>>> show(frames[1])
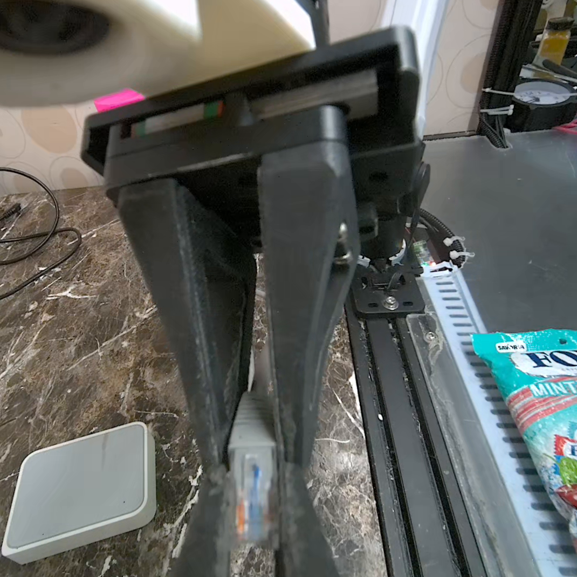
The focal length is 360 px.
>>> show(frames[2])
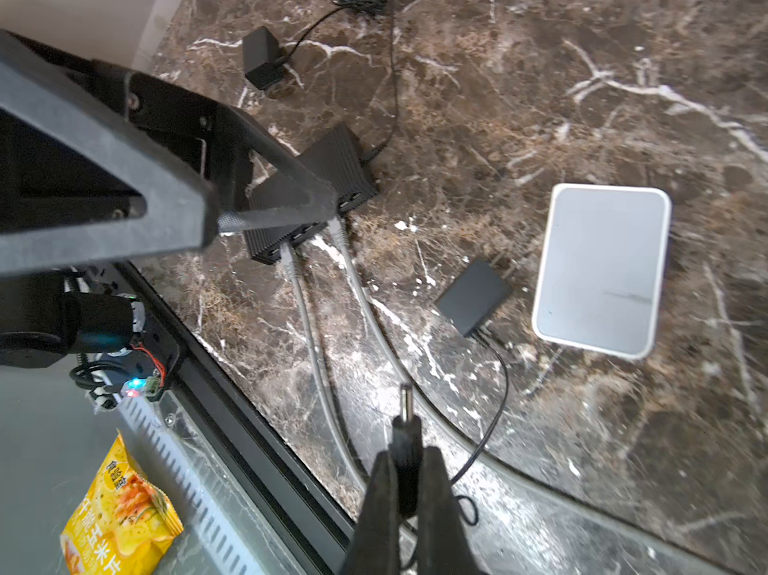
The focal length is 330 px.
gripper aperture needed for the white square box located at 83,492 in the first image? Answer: 3.0 inches
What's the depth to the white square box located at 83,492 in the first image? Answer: 10.8 inches
